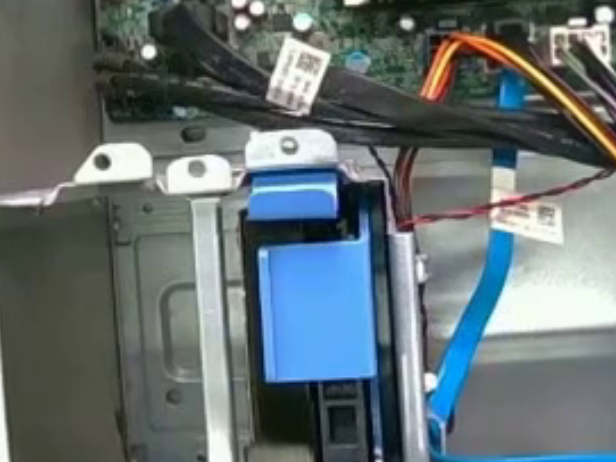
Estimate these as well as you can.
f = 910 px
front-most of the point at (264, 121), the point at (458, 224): The point at (264, 121).
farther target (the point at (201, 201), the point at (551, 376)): The point at (551, 376).
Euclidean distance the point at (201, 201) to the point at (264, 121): 8.4 centimeters.
